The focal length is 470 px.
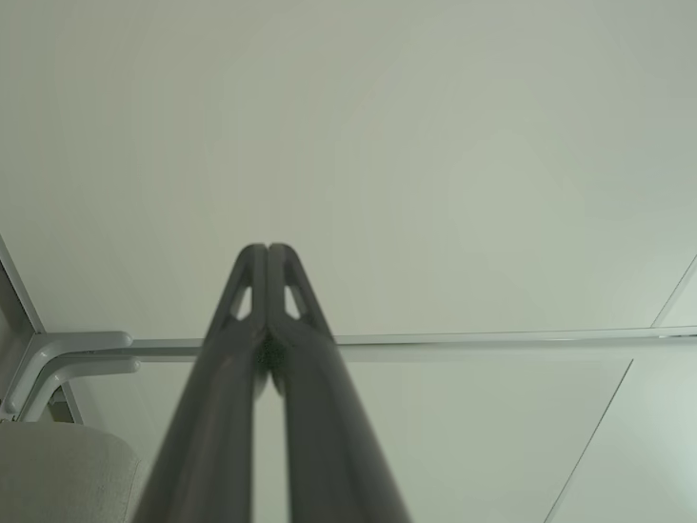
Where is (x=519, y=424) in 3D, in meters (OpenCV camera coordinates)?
(0.365, 0.350, 1.094)

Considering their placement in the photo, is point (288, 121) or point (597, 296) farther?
point (597, 296)

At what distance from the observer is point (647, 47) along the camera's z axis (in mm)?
626

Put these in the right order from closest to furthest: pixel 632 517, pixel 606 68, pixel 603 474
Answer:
pixel 606 68, pixel 603 474, pixel 632 517

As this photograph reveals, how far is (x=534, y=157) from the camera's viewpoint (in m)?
0.71

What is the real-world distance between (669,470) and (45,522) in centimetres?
136.5

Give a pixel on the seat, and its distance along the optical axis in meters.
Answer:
[33,496], 0.542 meters

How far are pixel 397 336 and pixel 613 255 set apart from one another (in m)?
0.40

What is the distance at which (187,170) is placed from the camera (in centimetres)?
65.9

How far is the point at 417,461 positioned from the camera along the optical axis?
1168 millimetres

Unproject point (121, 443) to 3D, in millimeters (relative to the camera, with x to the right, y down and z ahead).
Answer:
(-330, 268, 659)

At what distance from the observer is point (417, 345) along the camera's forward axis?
3.048 ft

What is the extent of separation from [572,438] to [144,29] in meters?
1.19

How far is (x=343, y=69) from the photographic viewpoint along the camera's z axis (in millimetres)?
598

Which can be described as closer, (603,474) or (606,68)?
(606,68)

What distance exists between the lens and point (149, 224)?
71.1 centimetres

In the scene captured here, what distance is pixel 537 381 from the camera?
1.00 meters

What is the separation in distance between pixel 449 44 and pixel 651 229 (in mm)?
485
